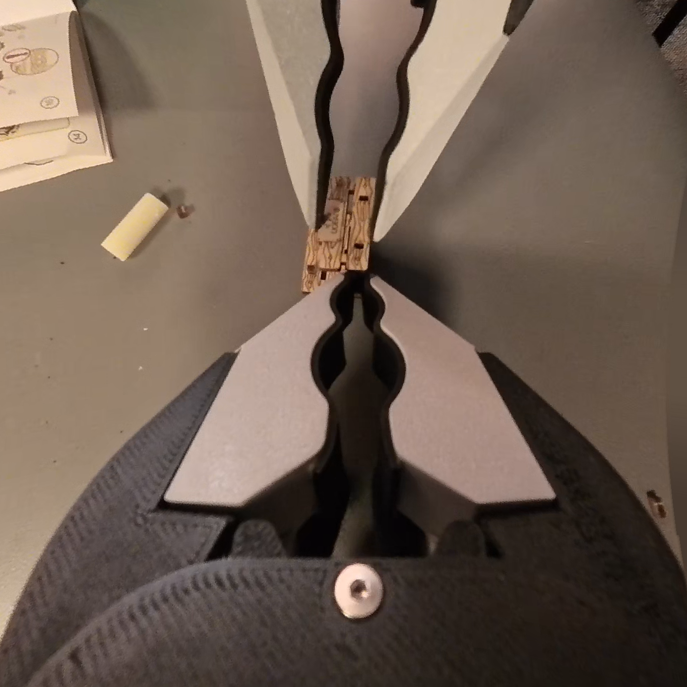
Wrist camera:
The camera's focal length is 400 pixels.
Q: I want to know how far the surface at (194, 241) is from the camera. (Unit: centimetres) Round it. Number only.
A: 16
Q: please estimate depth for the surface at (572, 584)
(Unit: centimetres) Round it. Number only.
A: 6
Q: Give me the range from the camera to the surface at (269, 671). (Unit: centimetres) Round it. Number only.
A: 5
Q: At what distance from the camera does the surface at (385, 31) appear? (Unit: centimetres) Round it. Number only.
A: 19
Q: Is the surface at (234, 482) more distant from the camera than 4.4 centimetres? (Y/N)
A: Y
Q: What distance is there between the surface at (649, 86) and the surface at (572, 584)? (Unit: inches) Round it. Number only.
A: 9
